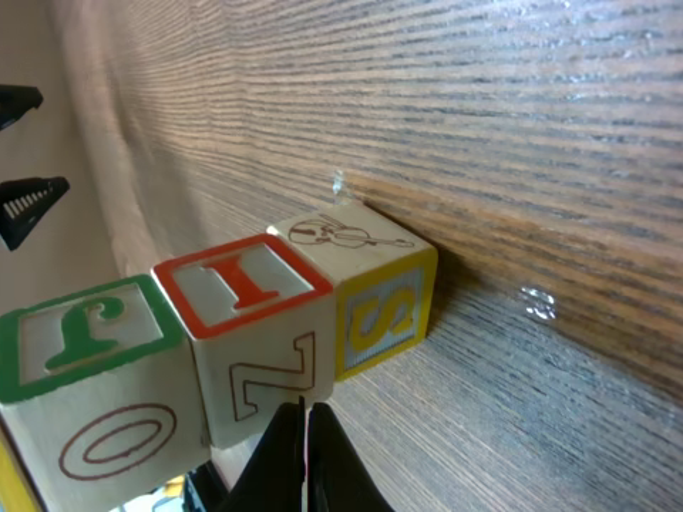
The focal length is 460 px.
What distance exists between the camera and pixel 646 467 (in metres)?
0.083

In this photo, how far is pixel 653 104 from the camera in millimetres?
66

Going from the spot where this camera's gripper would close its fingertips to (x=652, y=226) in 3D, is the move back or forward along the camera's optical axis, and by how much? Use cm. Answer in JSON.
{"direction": "back", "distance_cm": 2.3}

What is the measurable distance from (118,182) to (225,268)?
45.9 cm

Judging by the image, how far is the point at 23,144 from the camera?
2.128 ft

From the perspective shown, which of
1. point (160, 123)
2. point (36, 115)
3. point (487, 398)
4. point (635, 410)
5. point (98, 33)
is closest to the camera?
point (635, 410)

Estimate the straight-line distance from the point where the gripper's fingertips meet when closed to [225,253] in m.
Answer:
0.041

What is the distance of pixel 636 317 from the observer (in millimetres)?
77

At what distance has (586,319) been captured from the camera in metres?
0.084

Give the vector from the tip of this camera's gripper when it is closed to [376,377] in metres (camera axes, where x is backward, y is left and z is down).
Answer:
(-0.055, -0.019, 0.005)

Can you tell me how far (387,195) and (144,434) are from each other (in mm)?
78

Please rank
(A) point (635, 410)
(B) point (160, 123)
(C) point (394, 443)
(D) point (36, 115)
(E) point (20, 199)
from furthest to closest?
(D) point (36, 115) → (E) point (20, 199) → (B) point (160, 123) → (C) point (394, 443) → (A) point (635, 410)

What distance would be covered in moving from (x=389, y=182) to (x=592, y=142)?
51mm

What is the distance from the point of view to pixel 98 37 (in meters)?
0.372

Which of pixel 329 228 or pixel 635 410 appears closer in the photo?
pixel 635 410

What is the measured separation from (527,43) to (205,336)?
0.245 feet

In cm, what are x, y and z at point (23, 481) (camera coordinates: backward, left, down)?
(-7.8, 5.7, 4.1)

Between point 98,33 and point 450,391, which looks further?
point 98,33

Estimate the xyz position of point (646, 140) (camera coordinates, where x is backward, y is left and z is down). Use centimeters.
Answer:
(-6.9, -4.3, -1.6)

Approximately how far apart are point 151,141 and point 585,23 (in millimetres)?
300

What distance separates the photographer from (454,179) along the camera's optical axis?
10.0 cm

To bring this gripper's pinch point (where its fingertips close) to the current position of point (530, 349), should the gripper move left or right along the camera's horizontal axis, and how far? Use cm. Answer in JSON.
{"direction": "right", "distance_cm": 4.5}

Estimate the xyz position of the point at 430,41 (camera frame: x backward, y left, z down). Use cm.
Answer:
(-9.5, -1.8, -4.3)

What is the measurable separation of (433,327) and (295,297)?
0.142ft

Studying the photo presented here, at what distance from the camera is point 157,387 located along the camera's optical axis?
0.082 m

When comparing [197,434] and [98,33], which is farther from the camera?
[98,33]

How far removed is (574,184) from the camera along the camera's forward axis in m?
0.079
